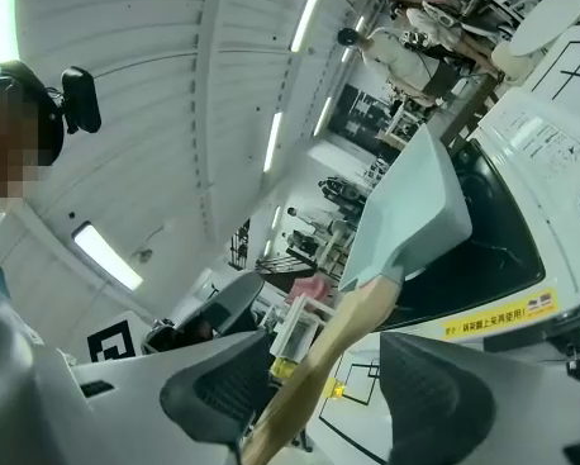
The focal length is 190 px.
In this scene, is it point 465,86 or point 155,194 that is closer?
point 465,86

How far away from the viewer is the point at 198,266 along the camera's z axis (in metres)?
4.053

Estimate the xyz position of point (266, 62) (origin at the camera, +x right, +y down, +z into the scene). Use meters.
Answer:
(-0.469, -2.770, 2.552)

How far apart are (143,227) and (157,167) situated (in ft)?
2.745

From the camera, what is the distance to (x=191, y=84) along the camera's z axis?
1.798 m

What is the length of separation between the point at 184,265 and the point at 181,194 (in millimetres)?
1750

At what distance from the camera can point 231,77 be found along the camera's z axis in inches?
87.50

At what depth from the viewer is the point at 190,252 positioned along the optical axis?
386.3cm

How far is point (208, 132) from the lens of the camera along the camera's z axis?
7.480ft

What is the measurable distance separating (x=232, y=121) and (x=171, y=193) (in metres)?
1.481

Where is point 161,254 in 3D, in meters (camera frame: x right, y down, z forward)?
(-2.174, 0.348, 2.959)

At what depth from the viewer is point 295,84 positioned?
3302 mm

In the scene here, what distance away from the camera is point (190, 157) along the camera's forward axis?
253.6cm

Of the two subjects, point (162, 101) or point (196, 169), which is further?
point (196, 169)

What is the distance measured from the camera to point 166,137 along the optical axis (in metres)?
1.979

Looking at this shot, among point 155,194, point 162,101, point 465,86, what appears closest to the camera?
point 465,86

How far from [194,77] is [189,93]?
0.603 ft
